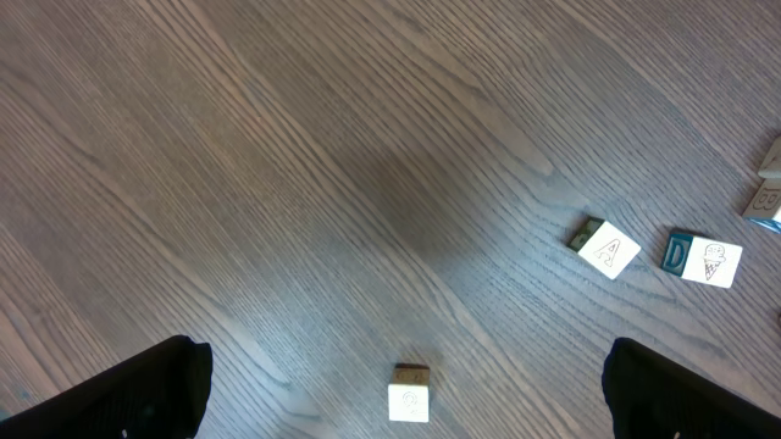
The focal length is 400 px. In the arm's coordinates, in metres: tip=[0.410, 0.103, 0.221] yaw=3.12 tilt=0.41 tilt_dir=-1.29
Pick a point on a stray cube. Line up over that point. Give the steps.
Stray cube: at (408, 388)
Going straight down, the gripper lands at: (426, 244)
Offset right in the image ≈ -0.011 m
Offset up in the image ≈ -0.107 m
Image right, in the arm's axes = (cos(yaw), sin(yaw)) = (cos(3.12), sin(3.12)) = (-1.000, 0.022)
Image up, in the arm's axes = (-sin(yaw), cos(yaw)) = (-0.022, -1.000)
Move = offset right * image right + offset up * image up = -0.011 * (-1.000, 0.022) + (-0.107) * (-0.022, -1.000) = (0.013, 0.107) m
Target = tip + move = (0.410, 0.103) + (0.013, 0.107) = (0.423, 0.210) m
Length of the move = sqrt(0.013^2 + 0.107^2) = 0.108 m
Lined up before the move (within 0.02 m)? 0.108 >= 0.02, so no
